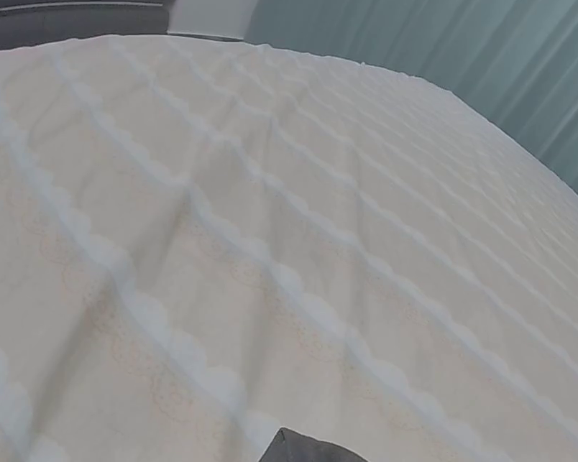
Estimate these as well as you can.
(1) Point x=531, y=53 to point x=190, y=149, how far?
(a) 634.7 cm
(b) 142.6 cm
(c) 385.9 cm
(d) 234.6 cm
Solution: b
(2) Is point x=287, y=70 less than 36 cm out from the lens?
(a) Yes
(b) No
Solution: b
(3) Depth-wise, which is further back, point x=457, y=307 or point x=154, y=149?
(a) point x=457, y=307
(b) point x=154, y=149
Solution: b
(4) How much further from the camera does point x=492, y=236 appear to be than point x=362, y=323?
(a) 27.9 cm
(b) 16.7 cm
Solution: b
